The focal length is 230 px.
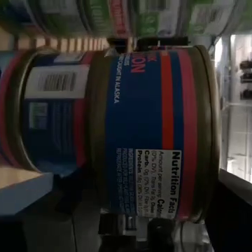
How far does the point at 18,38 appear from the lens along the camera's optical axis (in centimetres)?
17.9

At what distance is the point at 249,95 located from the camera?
12.929ft

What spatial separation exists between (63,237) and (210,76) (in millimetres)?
69

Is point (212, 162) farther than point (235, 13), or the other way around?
point (235, 13)

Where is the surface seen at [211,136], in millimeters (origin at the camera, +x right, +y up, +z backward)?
(29, -4, -77)

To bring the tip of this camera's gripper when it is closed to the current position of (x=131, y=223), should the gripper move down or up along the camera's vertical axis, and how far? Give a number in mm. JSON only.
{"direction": "down", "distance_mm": 145}

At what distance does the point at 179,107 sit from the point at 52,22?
4.68 inches

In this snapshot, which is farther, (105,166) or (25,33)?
(25,33)

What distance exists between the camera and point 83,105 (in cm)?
10.7

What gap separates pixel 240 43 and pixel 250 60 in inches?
14.86

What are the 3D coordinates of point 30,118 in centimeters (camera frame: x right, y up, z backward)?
(-4.8, 0.4, -11.4)

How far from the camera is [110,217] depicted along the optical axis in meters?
0.400

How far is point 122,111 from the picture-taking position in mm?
83

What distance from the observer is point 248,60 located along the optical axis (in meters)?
3.977

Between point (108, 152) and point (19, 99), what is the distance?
60mm

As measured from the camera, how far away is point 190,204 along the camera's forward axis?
0.283ft

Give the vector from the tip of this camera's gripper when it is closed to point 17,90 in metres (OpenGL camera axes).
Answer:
(-0.066, 0.038, -0.006)

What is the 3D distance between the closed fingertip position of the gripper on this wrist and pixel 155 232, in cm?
39.8

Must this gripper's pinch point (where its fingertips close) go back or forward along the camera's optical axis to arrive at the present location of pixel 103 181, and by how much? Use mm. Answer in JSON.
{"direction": "back", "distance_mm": 21}

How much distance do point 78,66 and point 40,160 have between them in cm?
5.4

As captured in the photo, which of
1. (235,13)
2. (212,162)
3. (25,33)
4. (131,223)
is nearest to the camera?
(212,162)

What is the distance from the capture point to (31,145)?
11.8cm

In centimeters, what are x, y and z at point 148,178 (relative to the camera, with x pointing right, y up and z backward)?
(0.8, -1.9, -8.4)

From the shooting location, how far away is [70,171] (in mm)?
123

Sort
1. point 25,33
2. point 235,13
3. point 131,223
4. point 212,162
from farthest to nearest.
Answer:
point 131,223
point 25,33
point 235,13
point 212,162

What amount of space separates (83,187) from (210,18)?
5.01 inches
